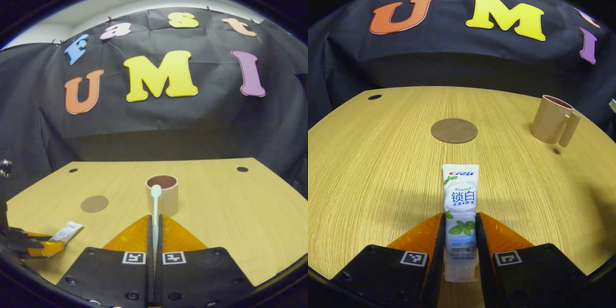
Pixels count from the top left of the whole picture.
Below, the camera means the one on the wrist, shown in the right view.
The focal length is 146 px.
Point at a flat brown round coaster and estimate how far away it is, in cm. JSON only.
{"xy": [454, 130], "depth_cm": 29.0}
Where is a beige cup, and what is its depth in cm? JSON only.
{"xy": [553, 119], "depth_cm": 24.4}
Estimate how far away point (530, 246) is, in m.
0.076
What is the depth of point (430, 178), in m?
0.195
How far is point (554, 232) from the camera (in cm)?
13.8
